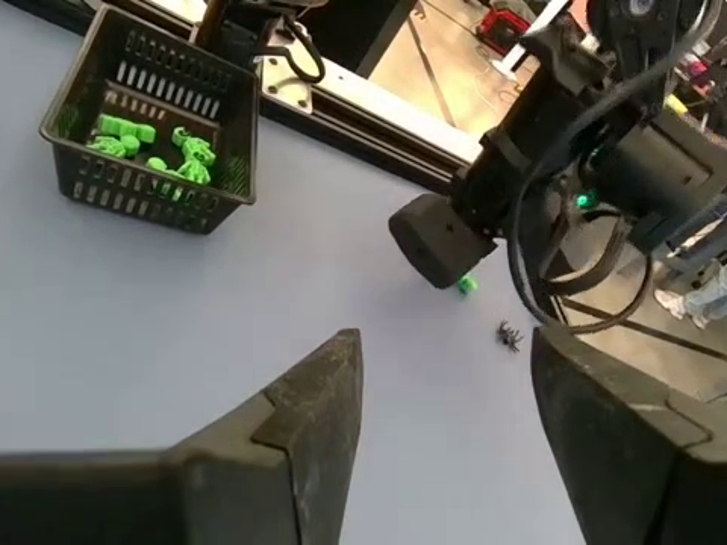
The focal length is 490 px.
From the camera, how far is point (343, 459) (cm)? Just the number.
Answer:
8.6
Depth to point (71, 203), please. (in cm) Just the number.
Answer:
30.0
Quick one: depth of point (118, 353) (cm)? Just the number.
Answer:
25.9
